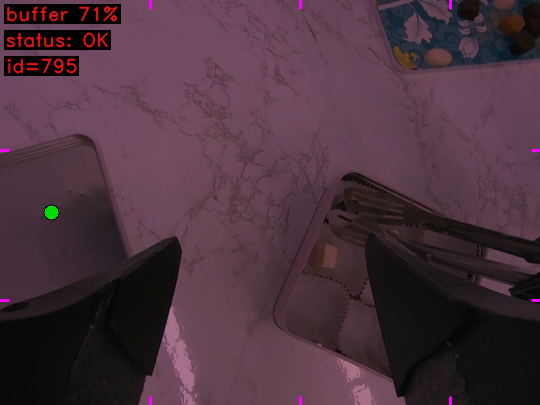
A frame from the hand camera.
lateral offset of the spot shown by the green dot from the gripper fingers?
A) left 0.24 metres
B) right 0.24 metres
A) left 0.24 metres
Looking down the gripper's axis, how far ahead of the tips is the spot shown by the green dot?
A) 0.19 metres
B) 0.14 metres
B) 0.14 metres
